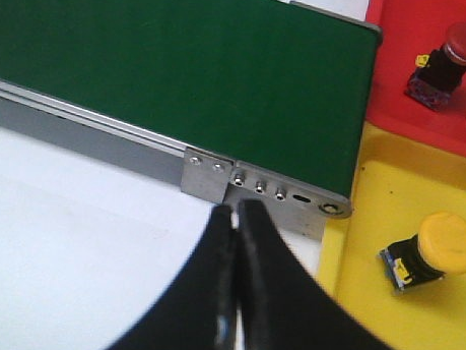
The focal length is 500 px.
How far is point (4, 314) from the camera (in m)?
0.318
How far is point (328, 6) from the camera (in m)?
0.501
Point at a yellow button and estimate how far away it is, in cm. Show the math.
Pixel: (447, 241)
Opposite edges: (449, 213), (449, 273)
Apparent size = 273 - 213 = 60 px
True size ≈ 3.5 cm
Distance from the camera = focal length * true size / apparent size = 500 * 3.5 / 60 = 29.2 cm
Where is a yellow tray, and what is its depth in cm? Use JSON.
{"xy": [447, 319], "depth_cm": 34.8}
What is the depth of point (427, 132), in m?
0.394
